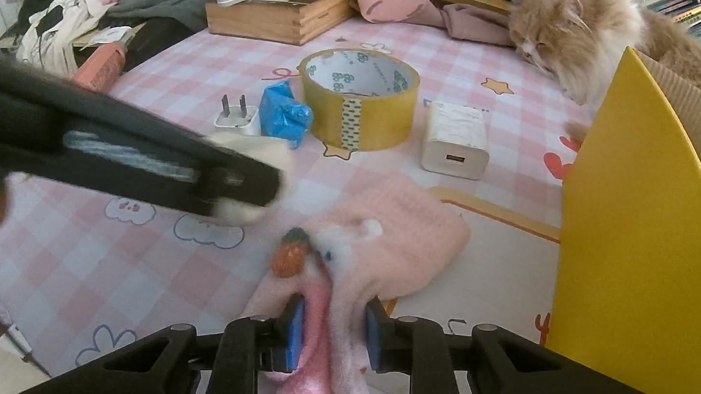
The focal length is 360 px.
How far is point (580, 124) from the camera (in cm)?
28.5
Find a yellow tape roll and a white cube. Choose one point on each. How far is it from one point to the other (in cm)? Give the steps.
Yellow tape roll: pixel (349, 99), depth ≈ 21.5 cm
White cube: pixel (454, 140), depth ≈ 21.4 cm
Difference in the image plane ≈ 7.0 cm
Depth difference = 21.5 - 21.4 = 0.1 cm
Straight-line distance = sqrt(difference in the image plane^2 + depth difference^2) = sqrt(7.0^2 + 0.1^2) = 7.0 cm
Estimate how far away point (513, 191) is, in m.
0.223
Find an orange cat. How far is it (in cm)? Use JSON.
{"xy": [575, 36], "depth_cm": 29.1}
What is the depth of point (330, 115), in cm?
23.0
